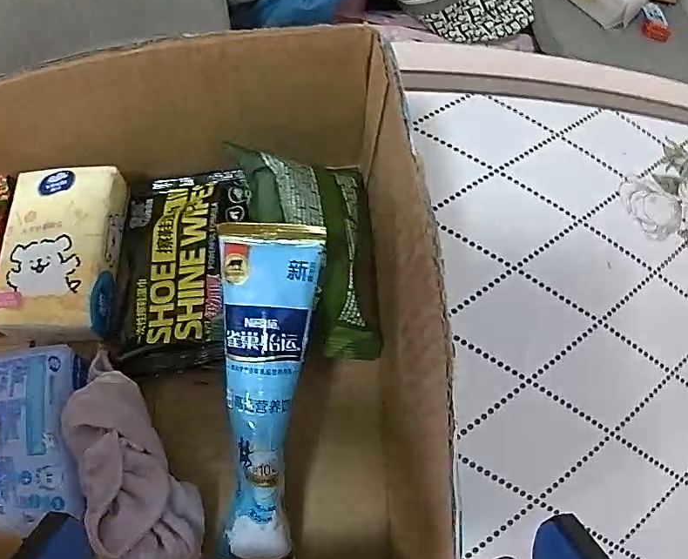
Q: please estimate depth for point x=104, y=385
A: 23.5 cm
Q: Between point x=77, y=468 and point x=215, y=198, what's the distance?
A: 16.0 cm
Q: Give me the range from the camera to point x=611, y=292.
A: 31.1 cm
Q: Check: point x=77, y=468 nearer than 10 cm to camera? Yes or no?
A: No
